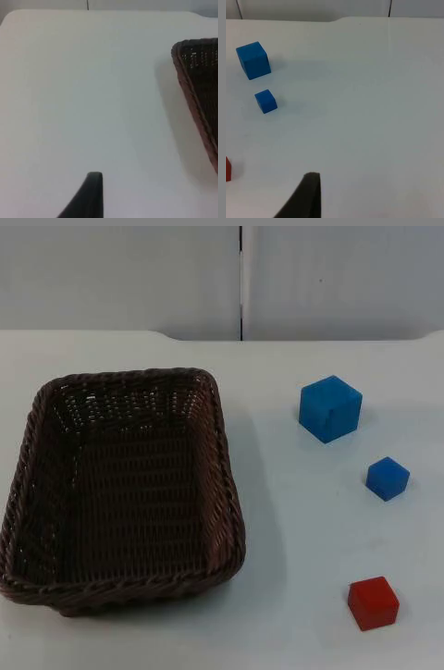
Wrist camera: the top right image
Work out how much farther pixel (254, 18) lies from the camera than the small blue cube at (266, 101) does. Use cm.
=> 27.2 cm.
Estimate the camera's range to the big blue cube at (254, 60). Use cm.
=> 55.2 cm.
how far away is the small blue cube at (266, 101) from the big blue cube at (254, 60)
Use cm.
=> 9.9 cm.
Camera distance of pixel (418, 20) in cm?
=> 73.5 cm.
